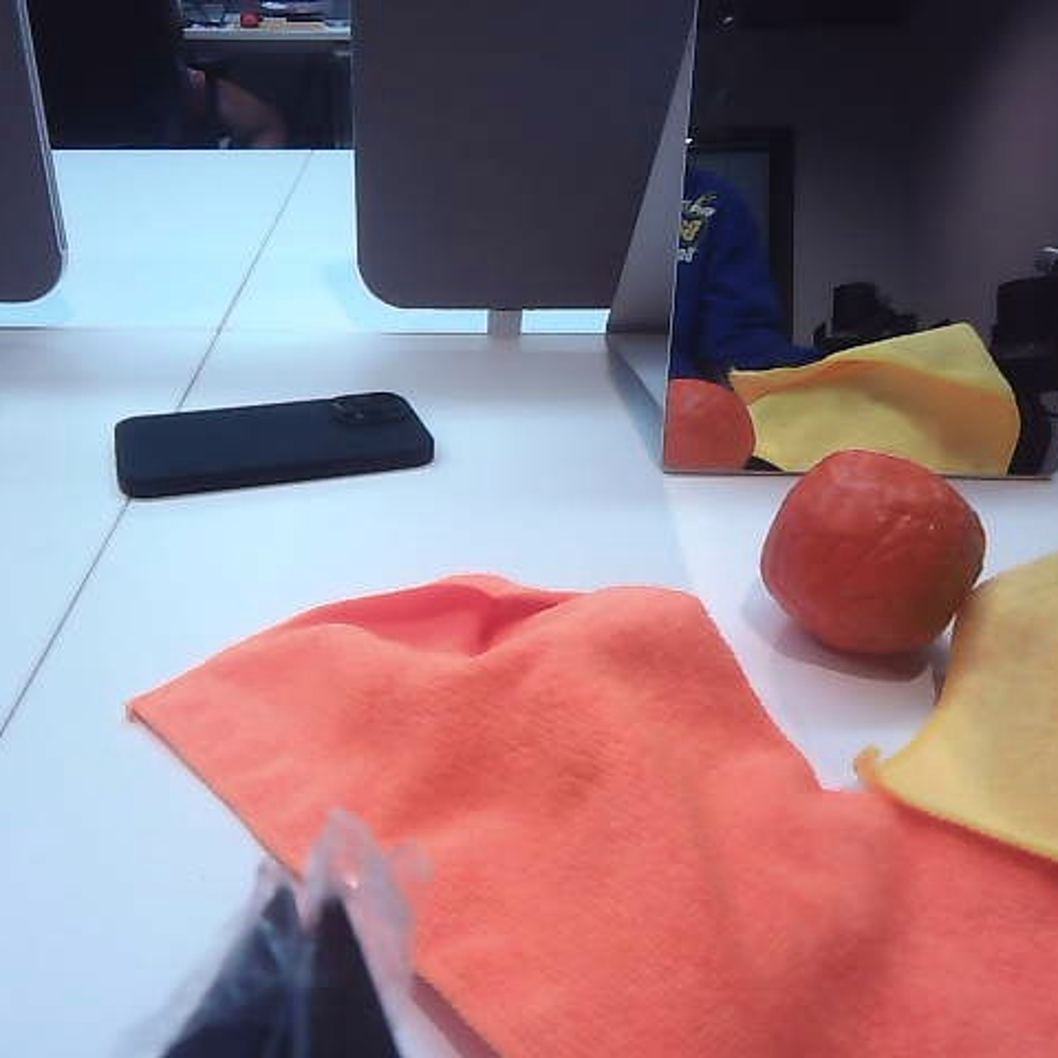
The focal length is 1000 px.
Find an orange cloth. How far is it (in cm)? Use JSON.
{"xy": [653, 887], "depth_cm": 23.5}
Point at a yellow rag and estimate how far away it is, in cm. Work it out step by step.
Position in the image: (926, 397)
Edge pixels: (757, 445), (1009, 392)
Apparent size = sqrt((1009 - 757)^2 + (445 - 392)^2) = 258 px
True size: about 12.2 cm
Distance = focal length * true size / apparent size = 1000 * 12.2 / 258 = 47.3 cm
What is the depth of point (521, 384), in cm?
61.5
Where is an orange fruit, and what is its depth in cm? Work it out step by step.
Position in the image: (873, 545)
Edge pixels: (815, 637), (926, 470)
Apparent size = sqrt((926 - 815)^2 + (637 - 470)^2) = 201 px
True size: about 6.9 cm
Distance = focal length * true size / apparent size = 1000 * 6.9 / 201 = 34.3 cm
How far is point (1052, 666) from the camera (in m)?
0.303
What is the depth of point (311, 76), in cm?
346.0
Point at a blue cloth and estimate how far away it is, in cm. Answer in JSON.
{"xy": [726, 325], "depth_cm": 49.2}
